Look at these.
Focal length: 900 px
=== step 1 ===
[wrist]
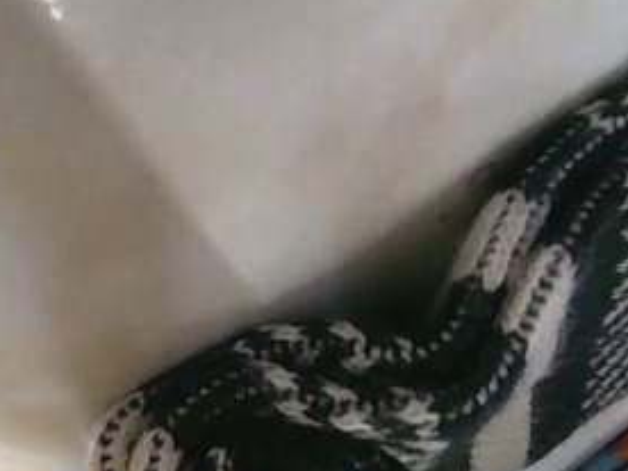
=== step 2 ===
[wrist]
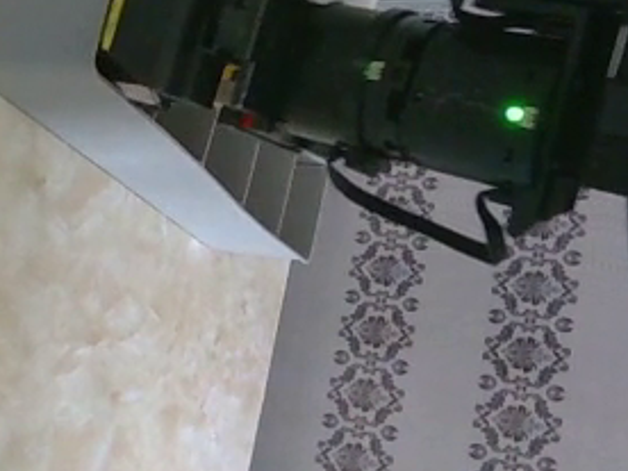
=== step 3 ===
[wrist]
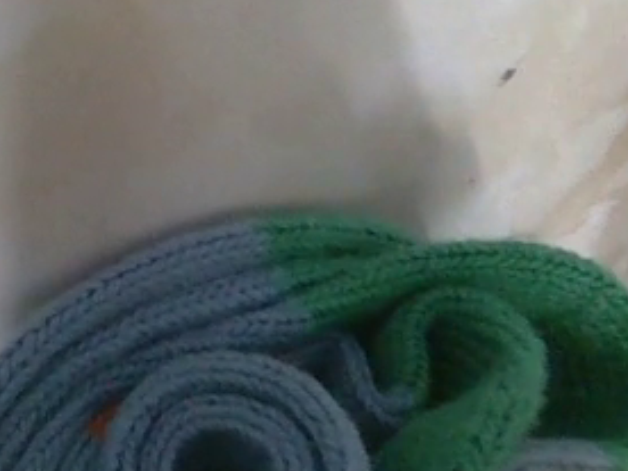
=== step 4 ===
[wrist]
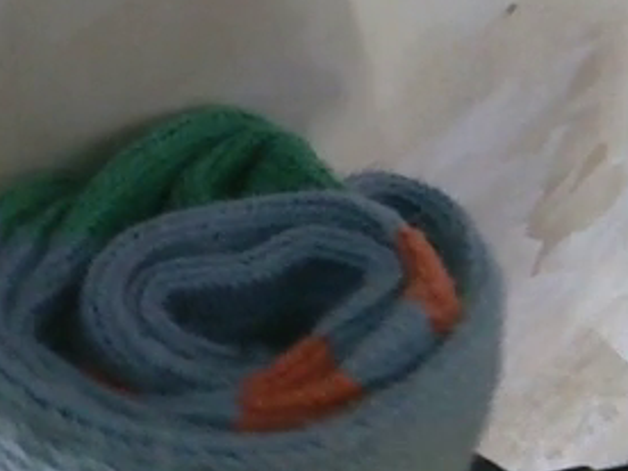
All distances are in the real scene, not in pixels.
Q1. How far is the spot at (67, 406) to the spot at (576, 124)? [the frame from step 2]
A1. 348 mm.

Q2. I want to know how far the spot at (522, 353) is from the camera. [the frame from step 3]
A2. 92 mm.

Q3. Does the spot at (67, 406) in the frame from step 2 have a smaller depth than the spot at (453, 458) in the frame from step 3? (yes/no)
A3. No.

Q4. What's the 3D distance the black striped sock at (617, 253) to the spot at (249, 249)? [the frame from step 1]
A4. 40 mm.

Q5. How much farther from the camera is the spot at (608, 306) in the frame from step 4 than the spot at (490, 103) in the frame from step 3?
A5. 191 mm.

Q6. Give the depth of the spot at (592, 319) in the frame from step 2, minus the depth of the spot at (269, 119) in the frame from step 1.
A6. 748 mm.

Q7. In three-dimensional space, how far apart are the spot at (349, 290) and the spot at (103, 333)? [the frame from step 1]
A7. 30 mm.

